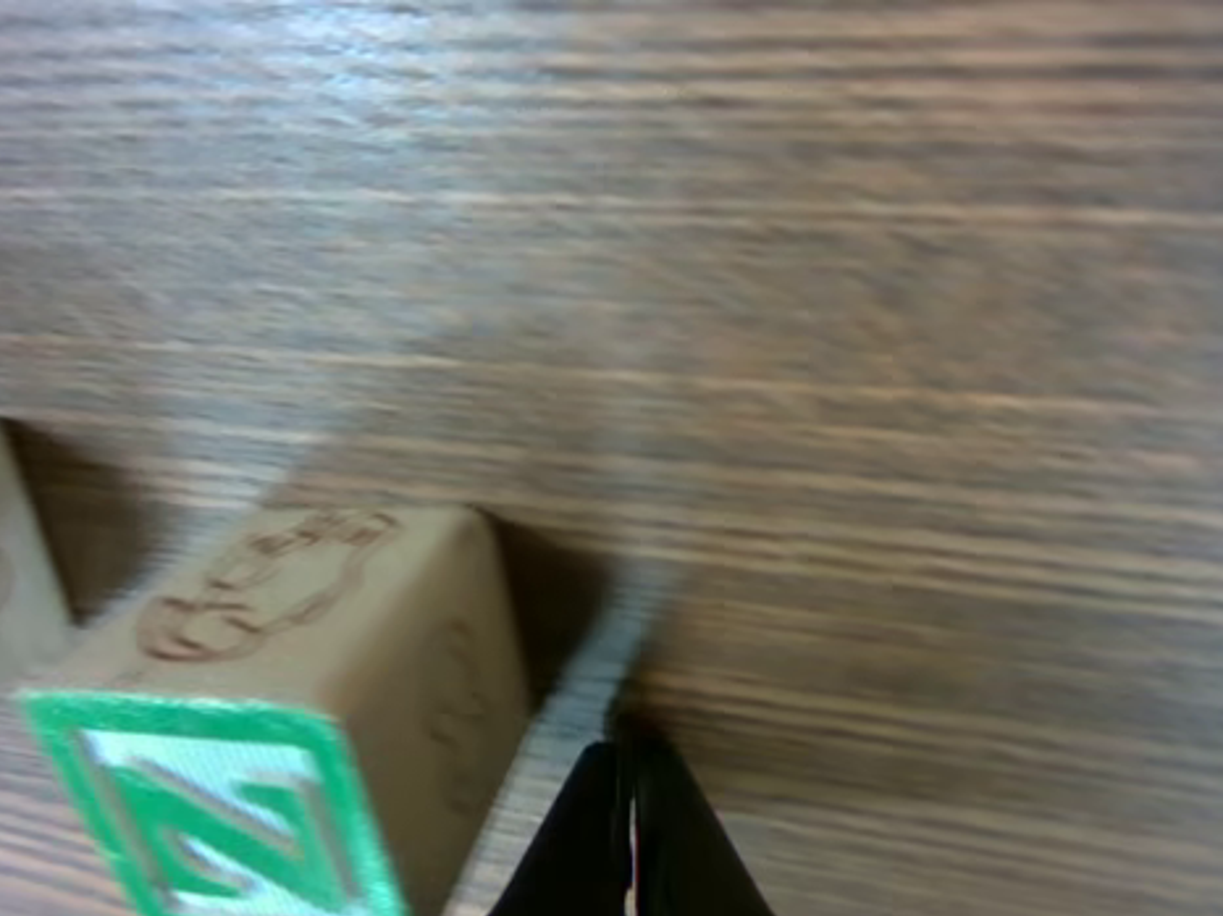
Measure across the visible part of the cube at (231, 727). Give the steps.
Physical size: about 4.3 cm
Endpoints: (32, 727), (523, 727)
Size in pixels = 523 - 32 = 491 px
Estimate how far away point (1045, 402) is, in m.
0.068
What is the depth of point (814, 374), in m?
0.071
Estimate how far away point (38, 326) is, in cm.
8.7
